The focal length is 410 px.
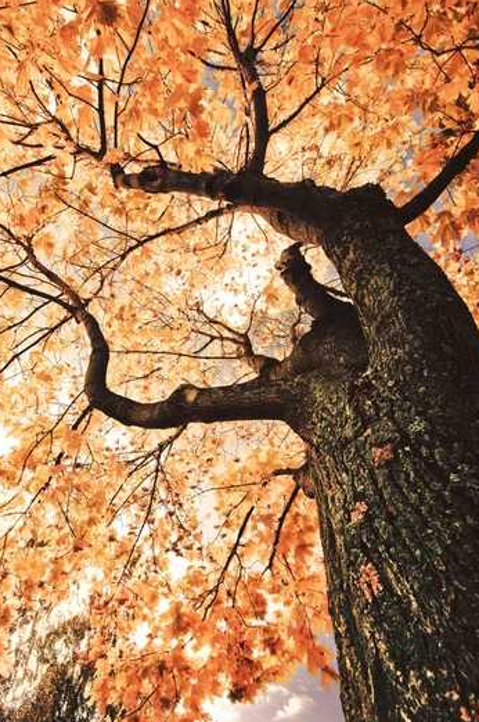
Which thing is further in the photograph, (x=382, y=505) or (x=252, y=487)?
(x=252, y=487)

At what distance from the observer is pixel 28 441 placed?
3.73 meters

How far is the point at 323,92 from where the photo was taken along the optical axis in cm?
478

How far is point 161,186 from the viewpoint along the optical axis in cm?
355

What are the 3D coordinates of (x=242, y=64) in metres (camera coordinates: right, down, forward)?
(0.03, -2.72, 3.79)

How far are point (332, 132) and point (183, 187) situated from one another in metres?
2.24

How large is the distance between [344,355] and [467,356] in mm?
691

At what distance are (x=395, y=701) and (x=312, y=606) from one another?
110 inches

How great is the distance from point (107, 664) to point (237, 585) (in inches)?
52.8

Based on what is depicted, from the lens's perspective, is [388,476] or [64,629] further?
[64,629]

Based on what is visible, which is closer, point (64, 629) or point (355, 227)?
point (355, 227)

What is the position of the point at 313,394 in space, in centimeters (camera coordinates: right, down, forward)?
(39, 18, 218)

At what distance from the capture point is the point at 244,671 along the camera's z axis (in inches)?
139

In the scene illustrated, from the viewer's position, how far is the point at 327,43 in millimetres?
3531

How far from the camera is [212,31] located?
13.5 feet

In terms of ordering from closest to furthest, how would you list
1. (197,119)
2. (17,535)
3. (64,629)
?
(197,119) < (17,535) < (64,629)

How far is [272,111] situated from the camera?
5127mm

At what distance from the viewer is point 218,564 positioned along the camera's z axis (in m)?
5.09

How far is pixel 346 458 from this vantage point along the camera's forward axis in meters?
1.74

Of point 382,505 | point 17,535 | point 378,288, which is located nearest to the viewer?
point 382,505

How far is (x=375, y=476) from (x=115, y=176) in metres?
3.49

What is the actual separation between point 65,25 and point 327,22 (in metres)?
2.30

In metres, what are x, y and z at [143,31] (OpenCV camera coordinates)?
(-0.82, -2.80, 3.49)
